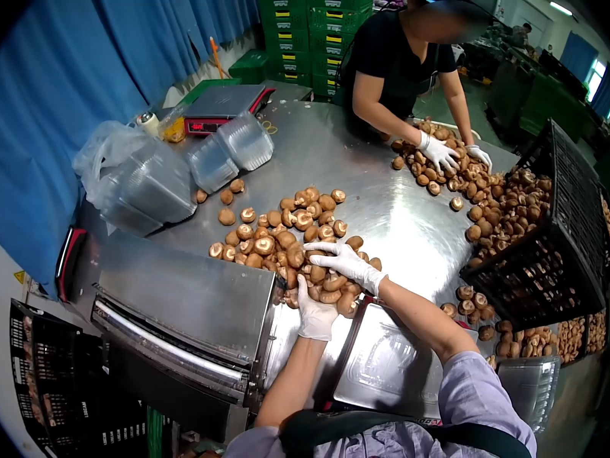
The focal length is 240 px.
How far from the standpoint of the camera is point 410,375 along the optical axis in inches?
14.81

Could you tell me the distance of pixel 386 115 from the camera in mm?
627

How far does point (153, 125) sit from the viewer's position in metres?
0.790

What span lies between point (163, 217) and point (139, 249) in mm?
165

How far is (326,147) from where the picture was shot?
76.8 centimetres

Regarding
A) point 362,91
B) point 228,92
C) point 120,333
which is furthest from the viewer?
point 228,92

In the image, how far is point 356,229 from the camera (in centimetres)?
64.4

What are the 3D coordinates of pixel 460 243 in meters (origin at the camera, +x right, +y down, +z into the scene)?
(0.471, 0.040, 0.600)

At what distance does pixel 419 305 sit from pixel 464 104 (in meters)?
0.781

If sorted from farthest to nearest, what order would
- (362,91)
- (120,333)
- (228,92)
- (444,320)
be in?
(228,92) > (362,91) > (120,333) > (444,320)

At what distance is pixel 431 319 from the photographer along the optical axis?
0.324 metres

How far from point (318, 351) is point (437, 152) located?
658mm

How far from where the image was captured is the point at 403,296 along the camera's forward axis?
14.82 inches

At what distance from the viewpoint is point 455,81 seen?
0.605 m

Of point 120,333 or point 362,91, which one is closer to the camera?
point 120,333

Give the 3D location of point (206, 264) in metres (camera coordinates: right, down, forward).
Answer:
(-0.202, 0.073, 0.449)

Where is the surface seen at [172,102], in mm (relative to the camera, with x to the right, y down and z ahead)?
(-1034, -990, 1418)

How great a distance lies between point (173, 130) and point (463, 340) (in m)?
1.147

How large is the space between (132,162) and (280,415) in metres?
0.781

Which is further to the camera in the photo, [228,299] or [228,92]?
[228,92]

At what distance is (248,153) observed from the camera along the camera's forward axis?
68.8 centimetres

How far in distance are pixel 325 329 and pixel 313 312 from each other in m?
0.041

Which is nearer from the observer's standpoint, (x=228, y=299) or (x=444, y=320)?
(x=444, y=320)
